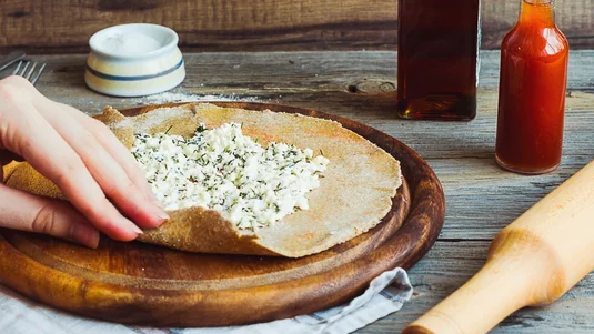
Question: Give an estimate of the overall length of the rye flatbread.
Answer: 0.212 m

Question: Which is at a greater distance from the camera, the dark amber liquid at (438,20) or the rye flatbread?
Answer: the dark amber liquid

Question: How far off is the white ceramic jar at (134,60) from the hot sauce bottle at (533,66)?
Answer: 0.300 m

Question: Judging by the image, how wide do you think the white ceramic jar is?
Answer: 0.067 m

